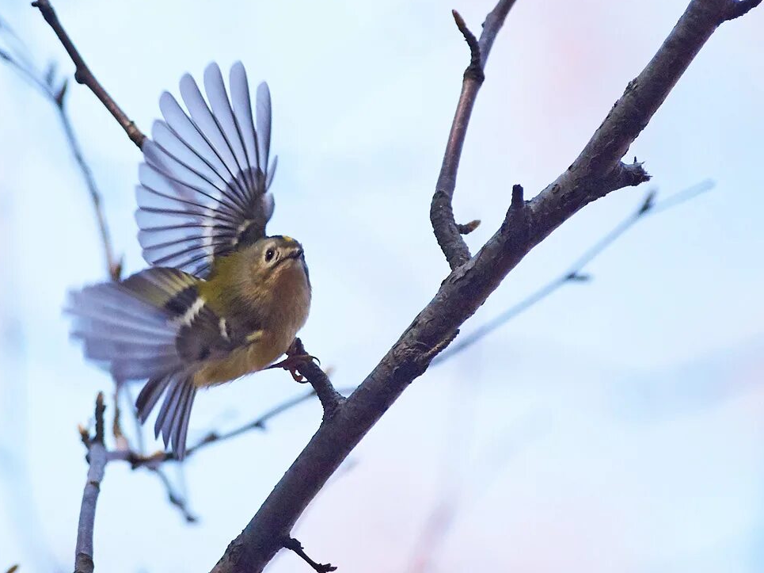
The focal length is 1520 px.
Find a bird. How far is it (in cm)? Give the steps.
Pixel: (199, 258)
Edges: (165, 449), (237, 64)
Size in pixels = √((237 − 165)² + (449 − 64)²) = 392 px
Real size ≈ 9.0 cm
Depth = focal length × real size / size in pixels = 1520 × 9.0 / 392 = 34.9 cm
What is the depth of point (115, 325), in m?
0.294
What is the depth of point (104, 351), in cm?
28.6
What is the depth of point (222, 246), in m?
0.382
